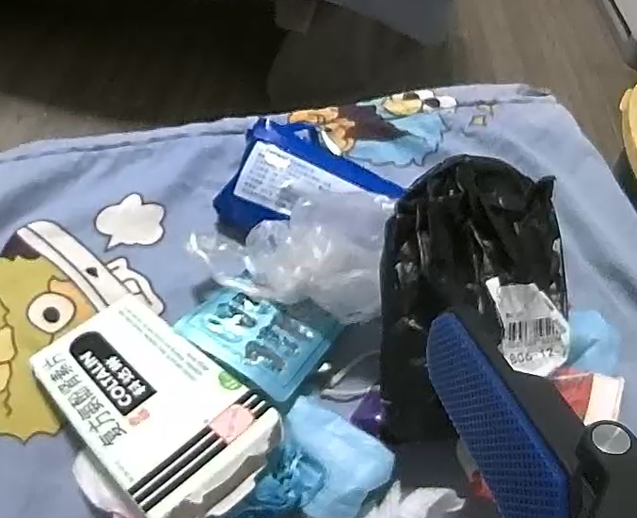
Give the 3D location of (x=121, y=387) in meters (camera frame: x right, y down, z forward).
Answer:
(-0.091, 0.064, 0.263)

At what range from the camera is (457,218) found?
264mm

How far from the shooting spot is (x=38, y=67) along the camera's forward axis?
2.486 feet

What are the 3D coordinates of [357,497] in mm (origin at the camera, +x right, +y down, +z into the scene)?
(22, 111, 254)

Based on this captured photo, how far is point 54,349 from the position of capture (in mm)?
285

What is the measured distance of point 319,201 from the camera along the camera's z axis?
32.2 centimetres

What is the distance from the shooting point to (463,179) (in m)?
0.273

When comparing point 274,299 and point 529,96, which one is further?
point 529,96

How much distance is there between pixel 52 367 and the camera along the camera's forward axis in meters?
0.276

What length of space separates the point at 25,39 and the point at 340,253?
76.4 centimetres

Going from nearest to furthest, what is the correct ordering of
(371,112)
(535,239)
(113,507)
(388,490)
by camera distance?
1. (113,507)
2. (388,490)
3. (535,239)
4. (371,112)

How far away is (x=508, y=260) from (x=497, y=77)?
0.695m

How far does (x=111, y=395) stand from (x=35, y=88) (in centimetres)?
64.2

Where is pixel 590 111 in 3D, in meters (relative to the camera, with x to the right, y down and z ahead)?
(0.454, -0.216, 0.853)

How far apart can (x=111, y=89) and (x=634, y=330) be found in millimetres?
705

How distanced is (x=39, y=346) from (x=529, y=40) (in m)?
0.946

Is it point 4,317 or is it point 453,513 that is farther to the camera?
point 4,317

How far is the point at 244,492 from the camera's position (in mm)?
230

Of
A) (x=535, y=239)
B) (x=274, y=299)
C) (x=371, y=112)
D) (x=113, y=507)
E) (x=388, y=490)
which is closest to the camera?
(x=113, y=507)

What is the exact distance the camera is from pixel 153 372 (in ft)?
0.879

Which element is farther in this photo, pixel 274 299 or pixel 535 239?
pixel 274 299

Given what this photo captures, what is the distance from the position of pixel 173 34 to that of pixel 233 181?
0.604 metres

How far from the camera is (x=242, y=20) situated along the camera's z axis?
87.3 centimetres
